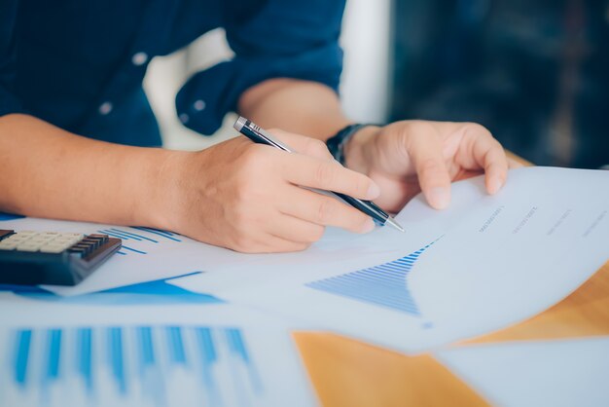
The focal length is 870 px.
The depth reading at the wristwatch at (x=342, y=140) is twenty-eight inches.
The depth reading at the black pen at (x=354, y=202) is twenty-two inches.
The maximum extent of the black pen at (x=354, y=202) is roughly five inches.
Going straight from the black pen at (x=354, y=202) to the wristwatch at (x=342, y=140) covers five inches.
